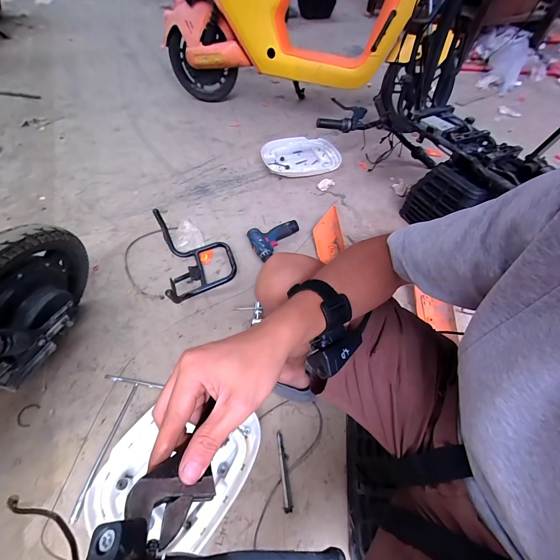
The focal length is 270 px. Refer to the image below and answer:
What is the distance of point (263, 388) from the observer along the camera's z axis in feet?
0.732

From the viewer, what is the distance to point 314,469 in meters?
0.624

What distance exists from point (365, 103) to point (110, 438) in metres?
1.981

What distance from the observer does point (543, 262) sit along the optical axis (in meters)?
0.190

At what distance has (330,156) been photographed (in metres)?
1.297

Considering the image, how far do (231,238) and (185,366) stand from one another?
2.698 ft

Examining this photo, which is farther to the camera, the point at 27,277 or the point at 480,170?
the point at 480,170

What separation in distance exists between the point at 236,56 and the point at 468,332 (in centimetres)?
157.4

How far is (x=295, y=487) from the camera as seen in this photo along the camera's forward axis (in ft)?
1.986

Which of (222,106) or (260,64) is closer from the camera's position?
(260,64)

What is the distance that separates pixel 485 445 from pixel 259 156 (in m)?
1.261

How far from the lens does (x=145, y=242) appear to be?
964mm

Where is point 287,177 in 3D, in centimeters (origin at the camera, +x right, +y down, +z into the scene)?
(3.2, -44.6, 119.6)

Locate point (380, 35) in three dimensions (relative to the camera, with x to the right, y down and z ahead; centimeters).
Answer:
(44.3, -107.7, 120.8)

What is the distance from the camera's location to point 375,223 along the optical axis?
3.571 ft

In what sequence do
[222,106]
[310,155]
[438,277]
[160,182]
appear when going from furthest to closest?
1. [222,106]
2. [310,155]
3. [160,182]
4. [438,277]

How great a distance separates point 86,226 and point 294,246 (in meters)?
0.769

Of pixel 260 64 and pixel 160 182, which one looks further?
pixel 260 64

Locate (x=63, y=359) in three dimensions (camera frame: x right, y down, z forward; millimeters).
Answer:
(-582, 213, 736)

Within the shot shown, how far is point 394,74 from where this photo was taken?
1.260m

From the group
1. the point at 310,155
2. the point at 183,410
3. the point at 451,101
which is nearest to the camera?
the point at 183,410

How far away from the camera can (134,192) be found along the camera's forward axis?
1081 mm

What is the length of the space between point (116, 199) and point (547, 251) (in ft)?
4.085
